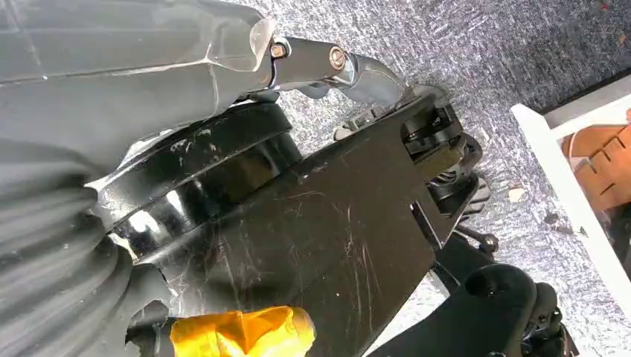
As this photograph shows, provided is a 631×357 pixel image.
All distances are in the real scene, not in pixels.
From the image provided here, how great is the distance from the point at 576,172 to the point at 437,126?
0.340 metres

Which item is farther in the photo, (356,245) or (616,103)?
(616,103)

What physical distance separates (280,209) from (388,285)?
72 mm

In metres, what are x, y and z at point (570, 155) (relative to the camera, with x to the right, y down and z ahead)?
(0.343, -0.041, 0.441)

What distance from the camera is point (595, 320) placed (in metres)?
0.538

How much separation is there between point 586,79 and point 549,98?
1.76 inches

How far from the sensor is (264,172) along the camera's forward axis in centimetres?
15.6

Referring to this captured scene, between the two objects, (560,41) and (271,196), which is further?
(560,41)

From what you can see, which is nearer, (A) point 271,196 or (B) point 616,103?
(A) point 271,196

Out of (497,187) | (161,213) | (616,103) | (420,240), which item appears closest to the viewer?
(161,213)

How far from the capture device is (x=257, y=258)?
14.2 cm

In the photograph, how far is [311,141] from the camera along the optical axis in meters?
0.613

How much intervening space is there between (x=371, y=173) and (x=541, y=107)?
1.314ft

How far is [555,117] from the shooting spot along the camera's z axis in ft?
1.329

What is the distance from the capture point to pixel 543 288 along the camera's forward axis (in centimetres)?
26.3

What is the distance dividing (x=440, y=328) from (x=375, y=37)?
416 millimetres

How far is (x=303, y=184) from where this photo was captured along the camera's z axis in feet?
0.517

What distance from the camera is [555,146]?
0.379m

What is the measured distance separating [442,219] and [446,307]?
0.109 metres

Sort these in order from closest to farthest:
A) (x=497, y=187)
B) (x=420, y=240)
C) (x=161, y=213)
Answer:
1. (x=161, y=213)
2. (x=420, y=240)
3. (x=497, y=187)

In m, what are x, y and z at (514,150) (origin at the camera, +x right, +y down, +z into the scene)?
(0.289, -0.051, 0.482)

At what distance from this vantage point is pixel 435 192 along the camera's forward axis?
23.0 centimetres

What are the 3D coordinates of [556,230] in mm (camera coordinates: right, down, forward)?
(369, 73, 502)
